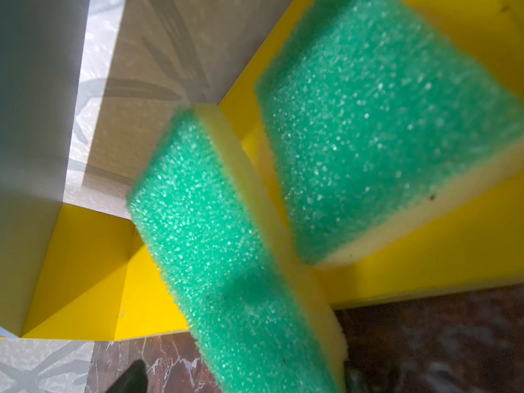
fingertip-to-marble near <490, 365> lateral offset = right: 6.9 cm
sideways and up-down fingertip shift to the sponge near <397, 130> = right: 4.6 cm, up: 7.8 cm
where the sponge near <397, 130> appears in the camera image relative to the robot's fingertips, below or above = above
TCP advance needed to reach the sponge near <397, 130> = 1.6 cm
